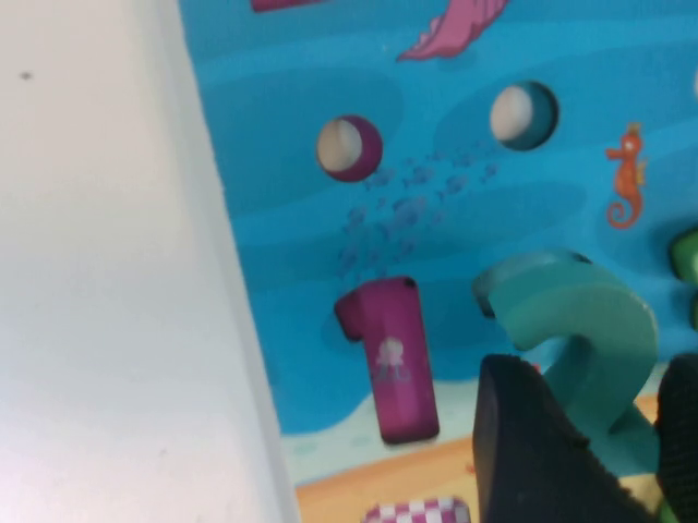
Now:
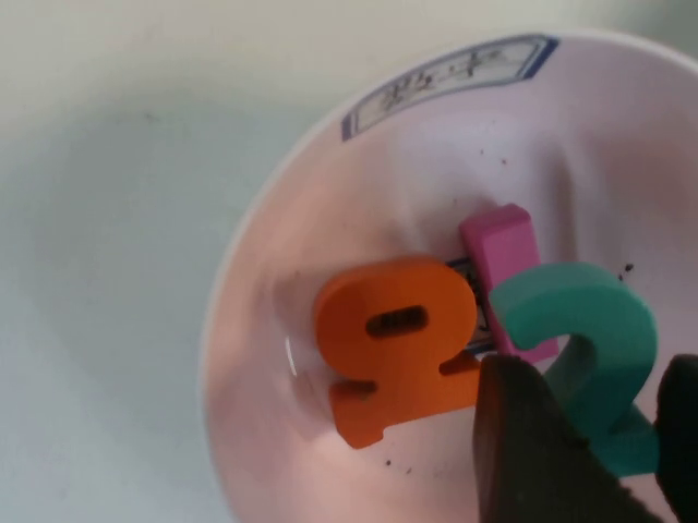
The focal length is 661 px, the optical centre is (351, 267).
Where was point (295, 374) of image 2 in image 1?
out of view
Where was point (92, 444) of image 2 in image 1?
out of view
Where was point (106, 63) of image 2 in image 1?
out of view
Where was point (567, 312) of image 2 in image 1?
moved
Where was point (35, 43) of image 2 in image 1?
out of view
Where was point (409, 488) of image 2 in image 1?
out of view
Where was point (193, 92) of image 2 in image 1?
out of view
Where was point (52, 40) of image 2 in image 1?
out of view
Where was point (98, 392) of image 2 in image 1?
out of view
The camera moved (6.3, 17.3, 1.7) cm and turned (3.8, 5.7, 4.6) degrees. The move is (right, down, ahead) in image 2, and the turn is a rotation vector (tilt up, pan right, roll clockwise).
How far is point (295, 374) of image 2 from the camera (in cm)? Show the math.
Same point in image 1: out of view, so can't triangulate
Depth by eye ≈ 16.4 cm
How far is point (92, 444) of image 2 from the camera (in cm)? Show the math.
Same point in image 1: out of view, so can't triangulate
Depth by eye ≈ 16.4 cm
